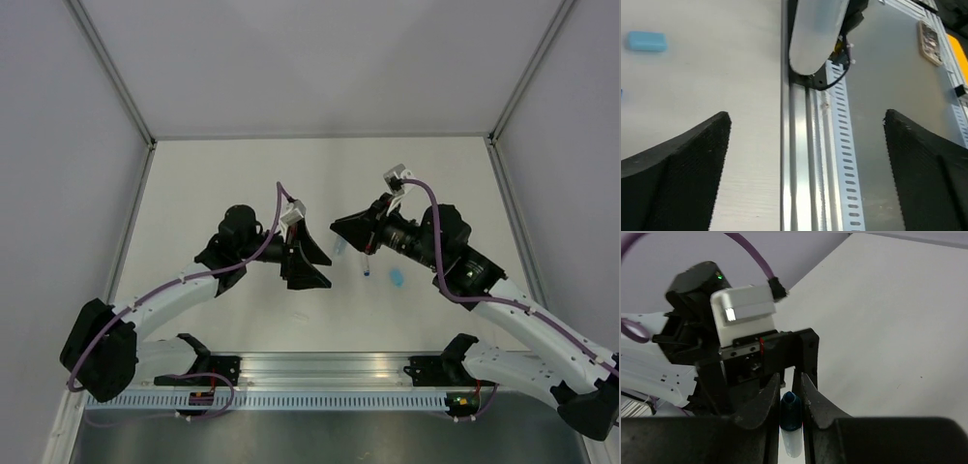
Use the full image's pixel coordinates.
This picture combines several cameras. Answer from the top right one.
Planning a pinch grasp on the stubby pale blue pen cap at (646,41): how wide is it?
approx. 2.5cm
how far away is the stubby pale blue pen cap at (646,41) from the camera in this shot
approx. 35.0cm
